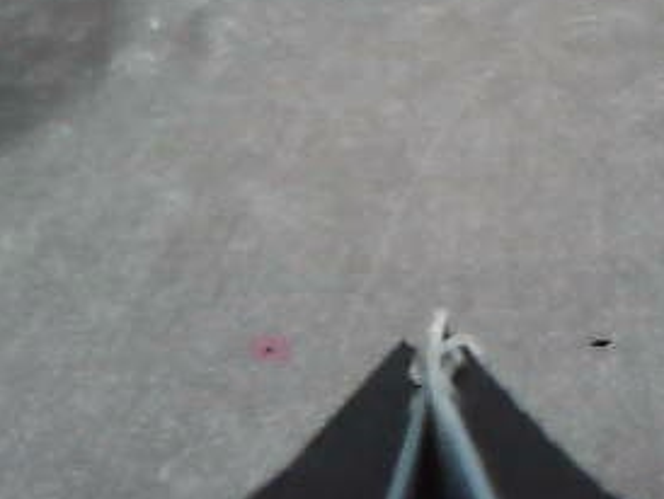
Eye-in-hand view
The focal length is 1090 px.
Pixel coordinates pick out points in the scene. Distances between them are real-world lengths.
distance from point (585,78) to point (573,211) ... 8.0 cm
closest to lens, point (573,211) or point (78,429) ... Point (78,429)
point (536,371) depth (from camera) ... 28.3 cm
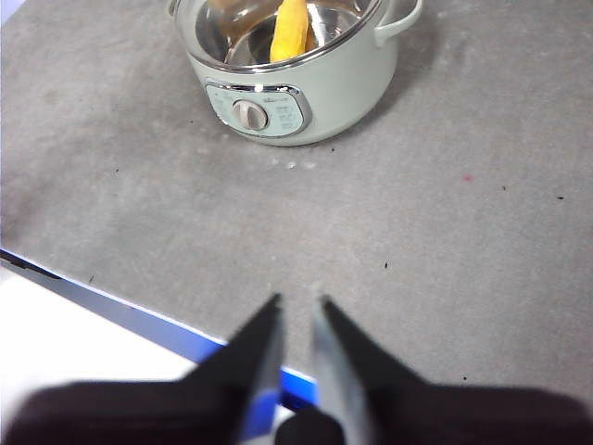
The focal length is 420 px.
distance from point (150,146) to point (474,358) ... 47.6 cm
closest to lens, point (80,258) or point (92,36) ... Point (80,258)
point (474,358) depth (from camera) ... 36.9 cm
